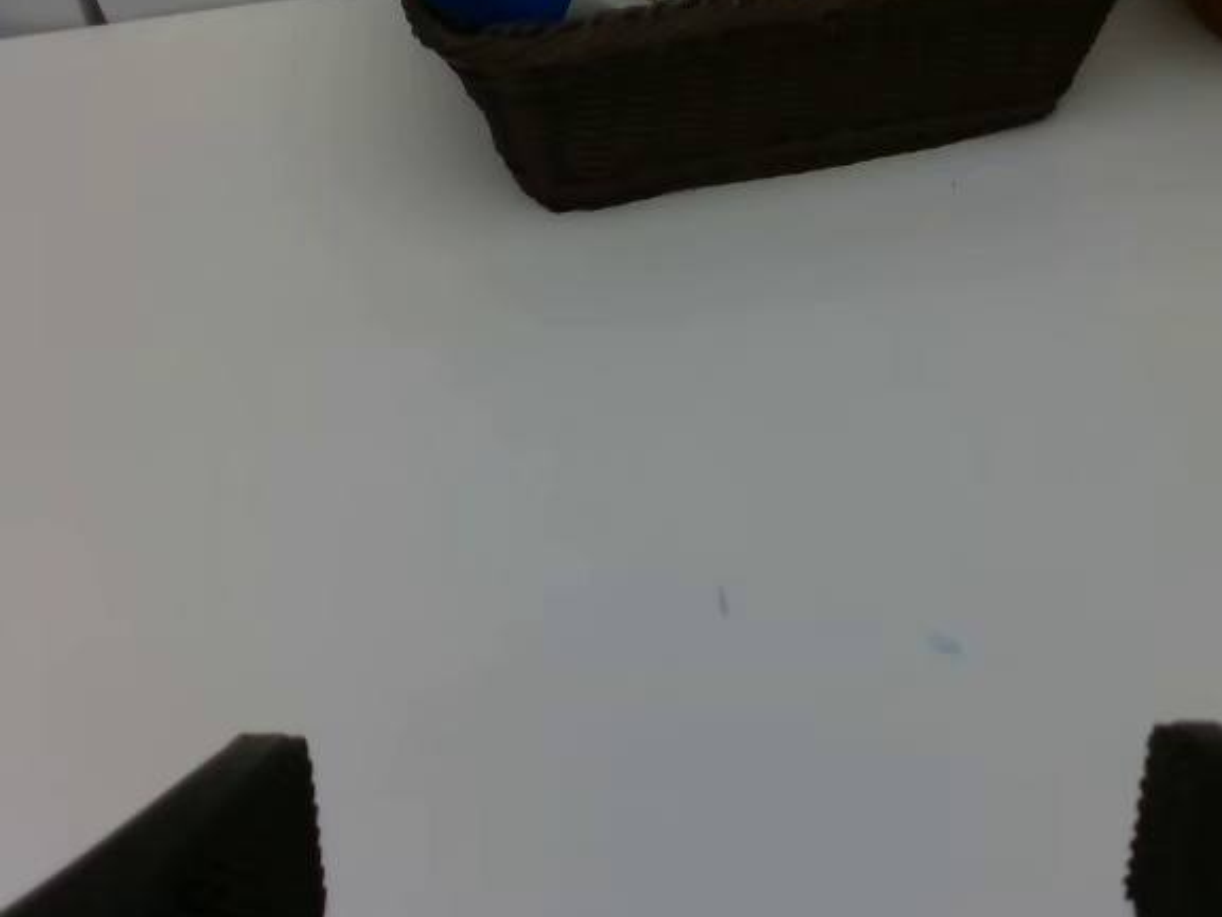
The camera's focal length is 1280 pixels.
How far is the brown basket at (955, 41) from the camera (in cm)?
49.9
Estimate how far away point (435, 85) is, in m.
0.575
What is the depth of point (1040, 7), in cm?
49.1
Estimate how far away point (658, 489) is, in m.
0.451
